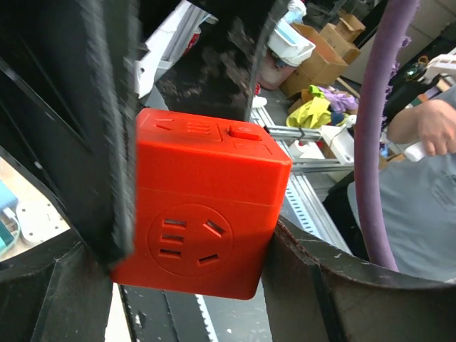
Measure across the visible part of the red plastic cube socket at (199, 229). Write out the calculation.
Real size ≈ 7.3 cm
Edge pixels: (189, 292), (218, 118)
Size in the image = √((218 − 189)² + (292 − 118)²) = 176 px
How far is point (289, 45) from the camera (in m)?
2.480
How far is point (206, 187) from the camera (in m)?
0.103
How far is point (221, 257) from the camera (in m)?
0.113
